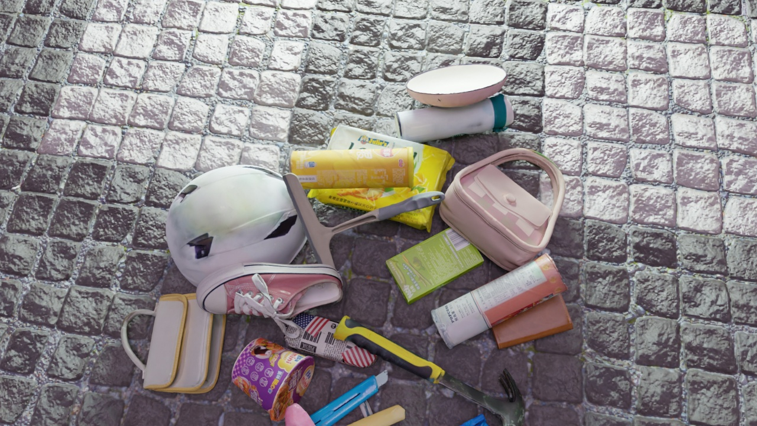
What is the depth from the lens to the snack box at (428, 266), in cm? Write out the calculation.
Edges: (399, 289), (475, 247)
Actual size across the view ≈ 15.5 cm
Size in pixels = √((475 − 399)² + (289 − 247)²) = 87 px
Focal length ≈ 540 px
Depth = focal length × actual size ÷ size in pixels = 540 × 15.5 ÷ 87 = 96.2 cm
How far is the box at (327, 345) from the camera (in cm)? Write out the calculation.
Edges: (284, 336), (373, 363)
Actual size across the view ≈ 15.7 cm
Size in pixels = √((373 − 284)² + (363 − 336)²) = 93 px
Depth = focal length × actual size ÷ size in pixels = 540 × 15.7 ÷ 93 = 91.2 cm
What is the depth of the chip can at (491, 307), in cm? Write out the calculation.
Edges: (437, 330), (557, 269)
Actual size across the view ≈ 22.2 cm
Size in pixels = √((557 − 437)² + (330 − 269)²) = 135 px
Depth = focal length × actual size ÷ size in pixels = 540 × 22.2 ÷ 135 = 88.8 cm
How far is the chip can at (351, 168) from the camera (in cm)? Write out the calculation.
Edges: (290, 170), (413, 167)
Actual size across the view ≈ 21.4 cm
Size in pixels = √((413 − 290)² + (170 − 167)²) = 123 px
Depth = focal length × actual size ÷ size in pixels = 540 × 21.4 ÷ 123 = 94.0 cm
